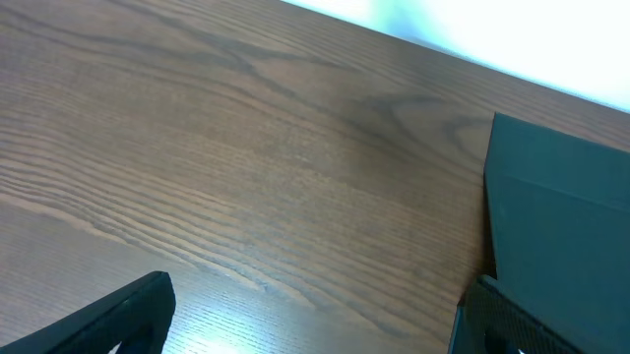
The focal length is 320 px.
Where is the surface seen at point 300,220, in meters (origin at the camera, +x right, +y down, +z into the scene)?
(-0.019, 0.049, 0.366)

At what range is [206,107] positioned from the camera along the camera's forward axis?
1.277 ft

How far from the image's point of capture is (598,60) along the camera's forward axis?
0.382 meters

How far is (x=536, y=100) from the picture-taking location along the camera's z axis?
414 millimetres

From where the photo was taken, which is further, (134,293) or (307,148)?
(307,148)

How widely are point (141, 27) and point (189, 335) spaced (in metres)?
0.381

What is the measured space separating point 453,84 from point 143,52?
0.399 meters

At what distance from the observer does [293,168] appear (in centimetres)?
37.8

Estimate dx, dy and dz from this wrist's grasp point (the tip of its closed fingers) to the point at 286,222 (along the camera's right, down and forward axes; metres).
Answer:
(-0.034, 0.018, 0.269)

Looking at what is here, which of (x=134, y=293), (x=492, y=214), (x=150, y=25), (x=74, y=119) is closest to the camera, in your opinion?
(x=134, y=293)

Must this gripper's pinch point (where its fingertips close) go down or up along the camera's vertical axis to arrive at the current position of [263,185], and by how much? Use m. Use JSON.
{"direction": "up", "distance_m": 0.025}

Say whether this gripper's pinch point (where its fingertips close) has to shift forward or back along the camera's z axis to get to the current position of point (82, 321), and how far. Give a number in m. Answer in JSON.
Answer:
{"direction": "back", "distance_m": 0.032}

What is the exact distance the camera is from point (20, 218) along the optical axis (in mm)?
351

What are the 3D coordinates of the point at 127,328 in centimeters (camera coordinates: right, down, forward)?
(-4.5, 3.6, 7.4)

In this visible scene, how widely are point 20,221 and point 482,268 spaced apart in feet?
1.712

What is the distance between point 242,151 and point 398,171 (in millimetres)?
187

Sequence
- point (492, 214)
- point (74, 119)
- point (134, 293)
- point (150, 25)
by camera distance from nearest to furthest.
point (134, 293) → point (492, 214) → point (74, 119) → point (150, 25)

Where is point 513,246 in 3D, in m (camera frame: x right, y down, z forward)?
(0.200, 0.070, 0.323)

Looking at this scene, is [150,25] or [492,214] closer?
[492,214]

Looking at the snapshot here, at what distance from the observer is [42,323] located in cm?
33.0

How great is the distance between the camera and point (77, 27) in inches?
15.89

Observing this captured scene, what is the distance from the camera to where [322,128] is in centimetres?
39.1

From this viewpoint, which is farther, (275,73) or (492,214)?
(275,73)

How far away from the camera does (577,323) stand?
0.924 feet

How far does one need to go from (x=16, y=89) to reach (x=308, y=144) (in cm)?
35.8

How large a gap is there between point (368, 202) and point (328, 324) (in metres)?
0.142

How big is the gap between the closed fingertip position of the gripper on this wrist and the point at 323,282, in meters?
0.270
